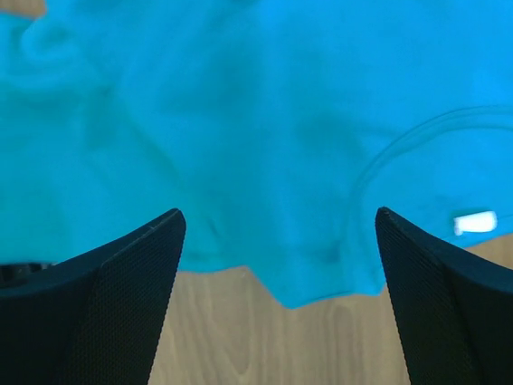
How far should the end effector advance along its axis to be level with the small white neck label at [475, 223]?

4.2 centimeters.

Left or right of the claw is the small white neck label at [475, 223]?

Right.

